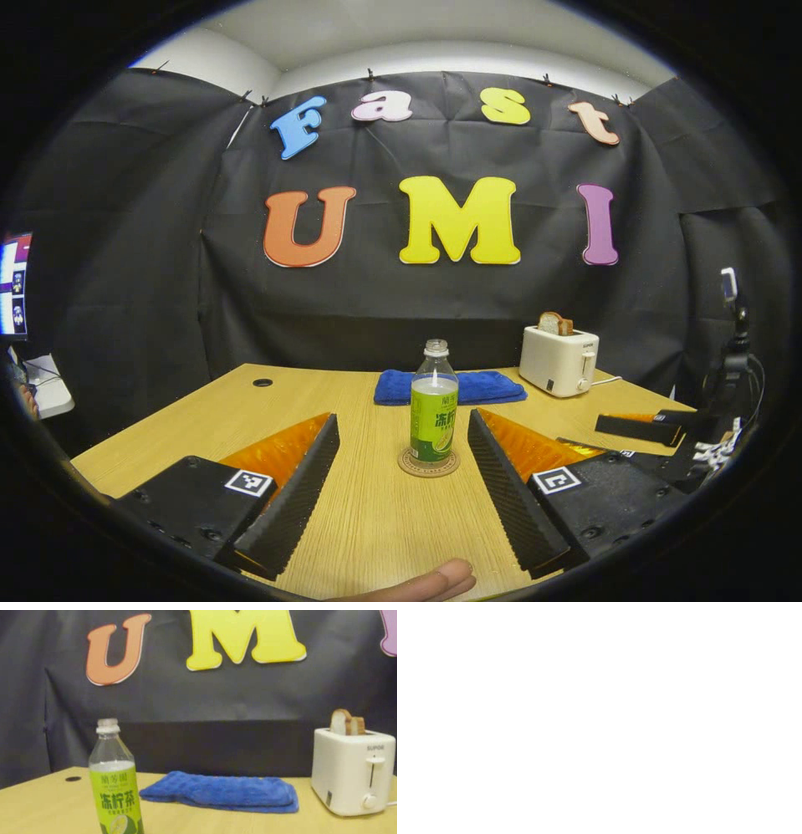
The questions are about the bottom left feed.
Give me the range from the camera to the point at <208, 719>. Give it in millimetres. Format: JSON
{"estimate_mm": 654}
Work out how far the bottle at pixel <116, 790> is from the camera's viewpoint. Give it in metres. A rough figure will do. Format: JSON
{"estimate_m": 0.27}
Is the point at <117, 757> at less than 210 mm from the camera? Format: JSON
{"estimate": false}
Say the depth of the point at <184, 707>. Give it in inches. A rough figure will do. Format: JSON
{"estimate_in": 27}
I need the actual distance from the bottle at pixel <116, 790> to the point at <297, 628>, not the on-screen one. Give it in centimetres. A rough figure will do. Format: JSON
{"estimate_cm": 59}
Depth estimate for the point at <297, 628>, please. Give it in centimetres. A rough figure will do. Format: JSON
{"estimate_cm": 56}
